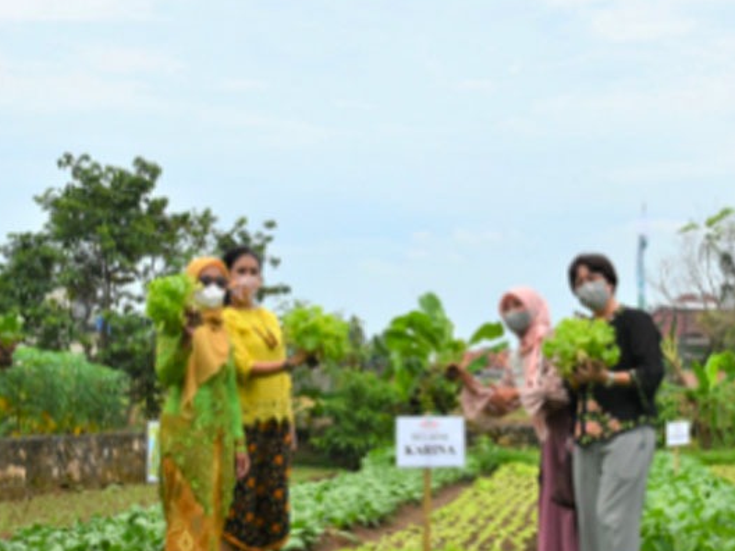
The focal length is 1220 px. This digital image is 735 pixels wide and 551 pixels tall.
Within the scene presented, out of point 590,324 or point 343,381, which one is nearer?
point 590,324

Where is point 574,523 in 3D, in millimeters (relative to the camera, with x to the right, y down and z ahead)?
(1040, 1252, 6042)

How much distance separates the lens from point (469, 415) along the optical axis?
6.19 metres

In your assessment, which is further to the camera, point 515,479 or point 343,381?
point 343,381

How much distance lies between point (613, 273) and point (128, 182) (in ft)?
52.7

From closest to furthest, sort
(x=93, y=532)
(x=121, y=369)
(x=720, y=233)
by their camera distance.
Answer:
1. (x=93, y=532)
2. (x=121, y=369)
3. (x=720, y=233)

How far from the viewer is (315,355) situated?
6308 mm

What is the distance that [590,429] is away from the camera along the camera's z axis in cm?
576

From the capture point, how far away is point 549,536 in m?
6.14

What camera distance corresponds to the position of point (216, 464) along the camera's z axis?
232 inches

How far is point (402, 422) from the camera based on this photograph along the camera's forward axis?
19.7ft

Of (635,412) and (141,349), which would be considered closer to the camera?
(635,412)

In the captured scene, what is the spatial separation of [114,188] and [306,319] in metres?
15.3

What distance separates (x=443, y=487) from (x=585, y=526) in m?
10.5

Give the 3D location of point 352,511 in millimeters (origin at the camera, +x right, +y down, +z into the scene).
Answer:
(-130, 2098, 10765)

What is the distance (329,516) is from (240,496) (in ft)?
13.6

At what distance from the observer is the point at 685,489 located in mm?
9540

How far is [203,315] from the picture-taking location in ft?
19.2

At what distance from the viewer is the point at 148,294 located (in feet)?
18.4

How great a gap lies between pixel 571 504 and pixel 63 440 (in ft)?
30.0

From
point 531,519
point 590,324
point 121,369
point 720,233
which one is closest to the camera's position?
point 590,324

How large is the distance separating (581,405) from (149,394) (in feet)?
51.2

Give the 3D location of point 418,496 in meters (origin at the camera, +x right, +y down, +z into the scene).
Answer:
(0.57, 2.46, 13.49)
